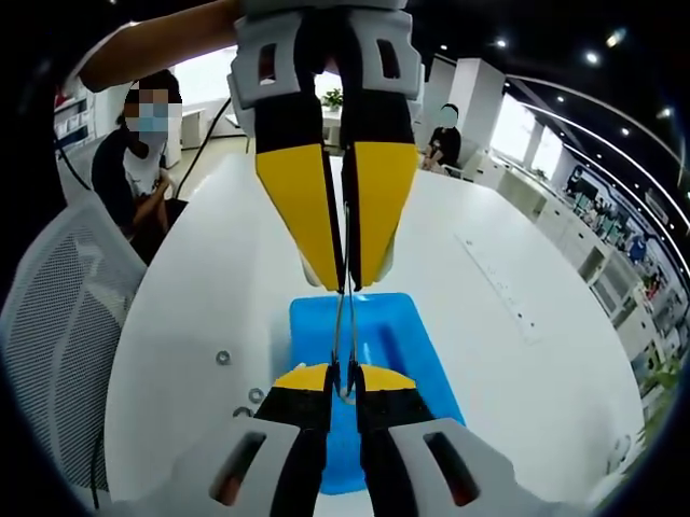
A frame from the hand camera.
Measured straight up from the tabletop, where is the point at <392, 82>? About 22.7cm
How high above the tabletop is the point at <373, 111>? About 21.3cm
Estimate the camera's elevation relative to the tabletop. About 21.6cm
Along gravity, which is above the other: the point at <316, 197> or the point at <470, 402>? The point at <316, 197>
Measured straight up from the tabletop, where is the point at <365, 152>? About 20.0cm
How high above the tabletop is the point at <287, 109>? About 21.1cm
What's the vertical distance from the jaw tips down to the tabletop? About 8.9cm
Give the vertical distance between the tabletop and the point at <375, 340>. About 0.0cm
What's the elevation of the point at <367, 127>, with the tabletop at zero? About 20.8cm
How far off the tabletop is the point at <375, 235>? About 17.8cm
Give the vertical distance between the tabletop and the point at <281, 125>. About 20.5cm
